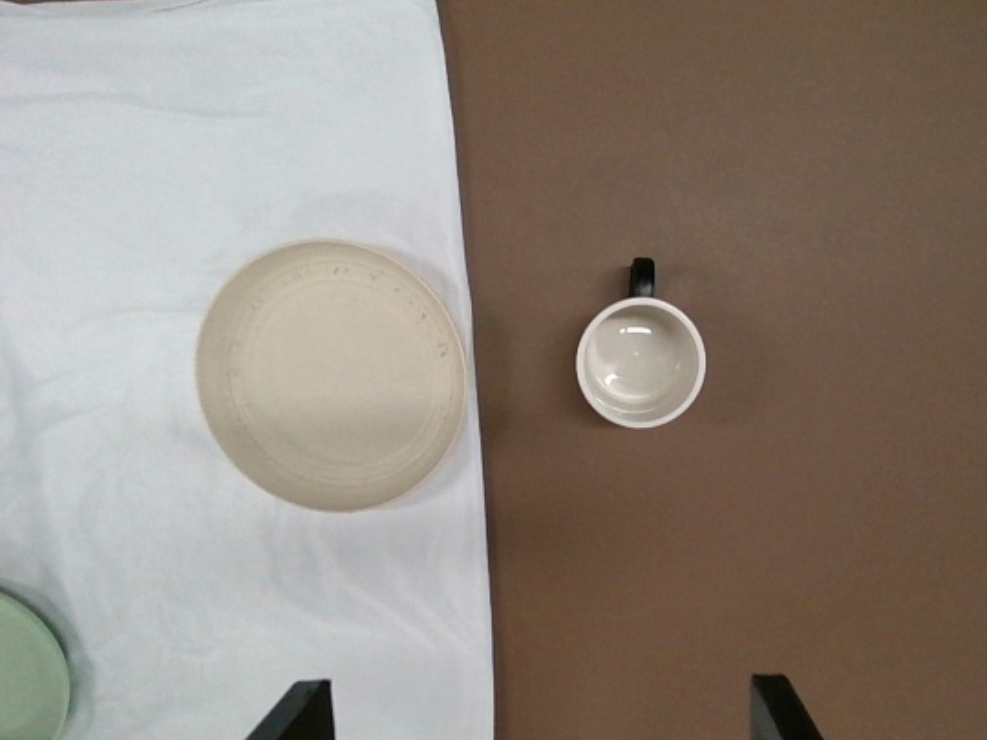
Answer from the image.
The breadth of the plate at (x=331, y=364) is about 22.5 centimetres.
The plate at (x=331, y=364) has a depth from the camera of 60.3 centimetres.
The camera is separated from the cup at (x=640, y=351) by 60.2 centimetres.
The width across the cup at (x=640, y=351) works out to 10.7 centimetres.
